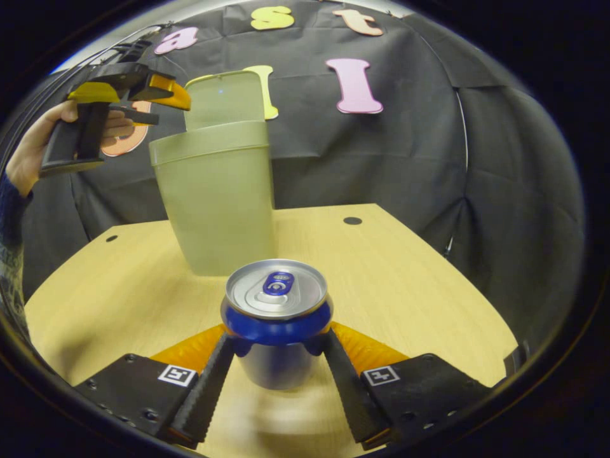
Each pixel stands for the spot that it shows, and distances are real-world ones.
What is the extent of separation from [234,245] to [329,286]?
18.6cm

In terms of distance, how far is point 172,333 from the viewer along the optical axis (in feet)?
0.709

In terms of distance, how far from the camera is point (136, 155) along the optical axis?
542 millimetres

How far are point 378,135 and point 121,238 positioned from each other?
3.342 feet

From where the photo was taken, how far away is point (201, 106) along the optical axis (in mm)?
339

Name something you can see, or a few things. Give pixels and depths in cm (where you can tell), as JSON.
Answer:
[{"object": "bin", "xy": [215, 198], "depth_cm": 29.2}, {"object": "pop can", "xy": [277, 292], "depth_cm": 10.2}, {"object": "wooden table", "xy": [412, 286], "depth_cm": 31.6}, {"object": "patterned sleeve", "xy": [3, 248]}]

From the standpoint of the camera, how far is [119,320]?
0.204 m

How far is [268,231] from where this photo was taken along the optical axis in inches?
13.98

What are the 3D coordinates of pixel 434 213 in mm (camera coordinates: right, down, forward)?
(538, -77, 711)

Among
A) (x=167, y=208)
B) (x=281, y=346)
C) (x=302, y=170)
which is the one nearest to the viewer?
(x=281, y=346)

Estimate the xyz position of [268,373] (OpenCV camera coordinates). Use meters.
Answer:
(-0.021, 0.110, 0.102)

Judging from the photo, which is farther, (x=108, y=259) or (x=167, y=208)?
(x=108, y=259)

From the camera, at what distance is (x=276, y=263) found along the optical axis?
0.415ft

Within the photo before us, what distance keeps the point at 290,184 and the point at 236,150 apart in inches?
16.86

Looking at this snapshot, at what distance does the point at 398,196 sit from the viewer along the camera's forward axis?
0.706 m

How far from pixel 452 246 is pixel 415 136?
1.876 feet

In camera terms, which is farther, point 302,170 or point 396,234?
point 302,170

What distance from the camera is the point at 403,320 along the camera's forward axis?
248 millimetres
